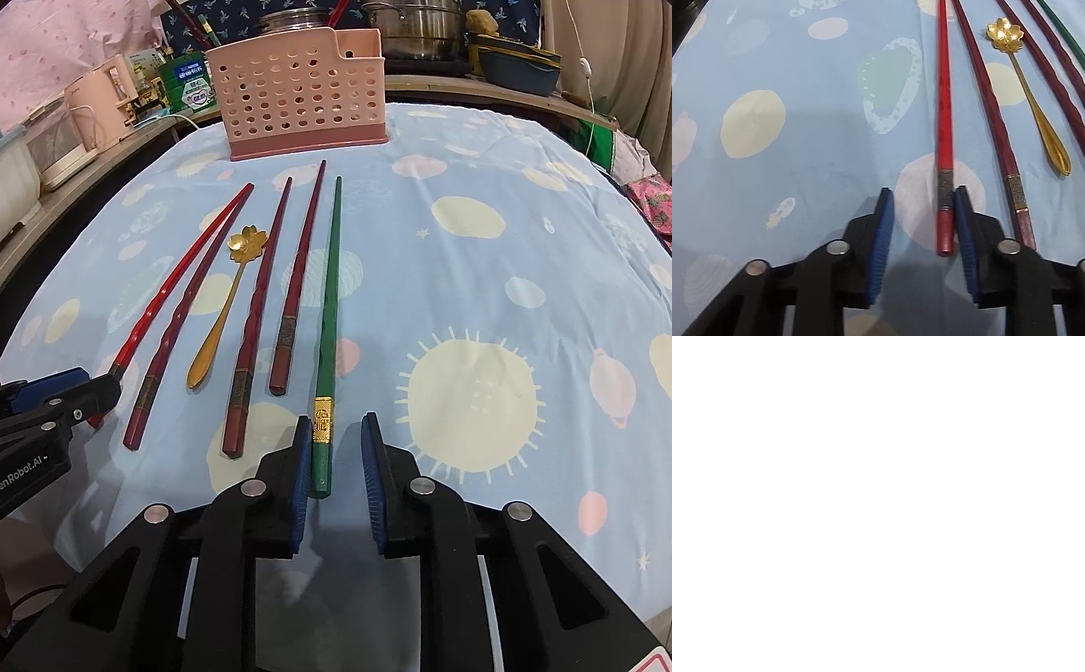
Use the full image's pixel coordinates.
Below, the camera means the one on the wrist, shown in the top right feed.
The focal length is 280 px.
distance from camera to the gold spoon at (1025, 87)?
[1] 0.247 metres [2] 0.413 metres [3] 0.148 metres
3
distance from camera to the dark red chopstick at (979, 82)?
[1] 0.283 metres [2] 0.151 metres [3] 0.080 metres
2
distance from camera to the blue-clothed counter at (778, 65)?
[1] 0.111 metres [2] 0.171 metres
2
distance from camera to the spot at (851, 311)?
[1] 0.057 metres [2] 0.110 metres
2
